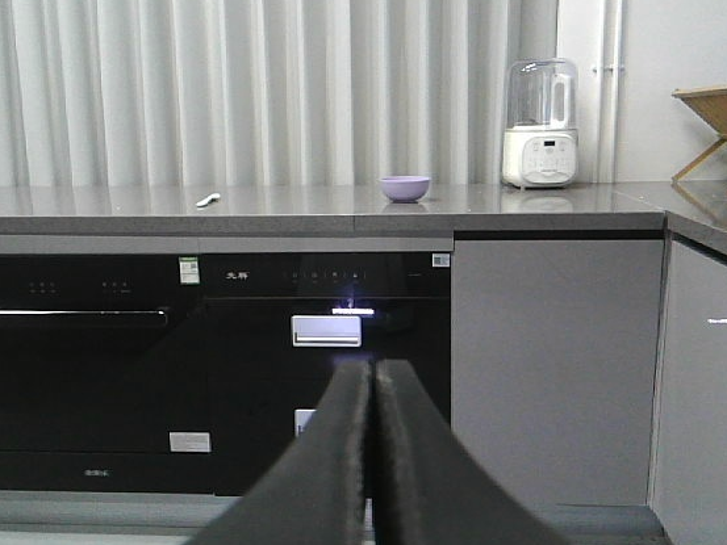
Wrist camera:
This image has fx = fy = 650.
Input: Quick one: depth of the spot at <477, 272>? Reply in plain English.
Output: The z-distance from the camera to the spot at <477, 272> is 147 centimetres.
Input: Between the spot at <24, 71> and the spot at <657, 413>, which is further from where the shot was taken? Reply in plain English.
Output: Of the spot at <657, 413> and the spot at <24, 71>, the one with the larger depth is the spot at <24, 71>.
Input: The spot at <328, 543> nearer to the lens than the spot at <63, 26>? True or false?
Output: true
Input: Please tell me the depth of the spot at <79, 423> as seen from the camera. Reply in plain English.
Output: The spot at <79, 423> appears at a camera distance of 164 centimetres.
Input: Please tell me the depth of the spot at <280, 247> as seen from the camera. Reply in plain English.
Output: From the look of it, the spot at <280, 247> is 149 centimetres from the camera.
